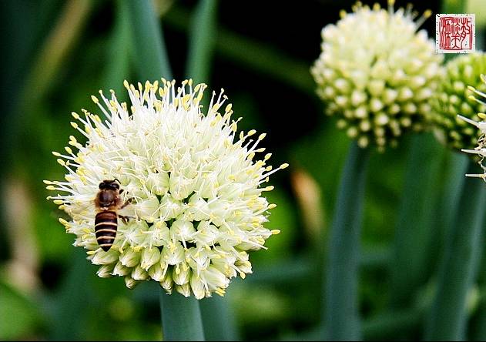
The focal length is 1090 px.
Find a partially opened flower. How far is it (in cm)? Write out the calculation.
Position in the image: (167, 190)
Edges: (72, 114), (250, 264)
Apparent size = sqrt((250 - 72)**2 + (264 - 114)**2) = 233 px
True size ~ 4.2 cm
Depth = focal length * true size / apparent size = 1090 * 4.2 / 233 = 19.6 cm
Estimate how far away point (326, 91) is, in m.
0.238
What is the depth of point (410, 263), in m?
0.275
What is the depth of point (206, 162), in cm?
19.6
